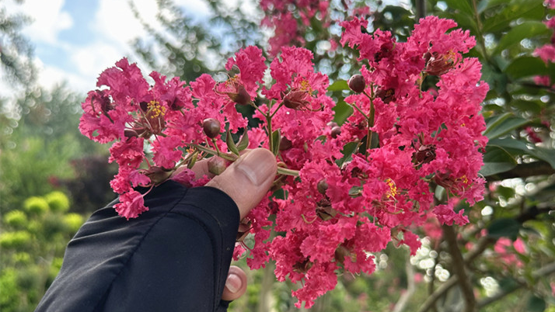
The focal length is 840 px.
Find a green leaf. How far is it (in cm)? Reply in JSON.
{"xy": [516, 12], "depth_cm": 53.0}
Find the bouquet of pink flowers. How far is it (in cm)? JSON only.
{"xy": [313, 154], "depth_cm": 39.5}
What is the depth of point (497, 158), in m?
0.462
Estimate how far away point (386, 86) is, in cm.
40.4
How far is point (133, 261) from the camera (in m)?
0.345
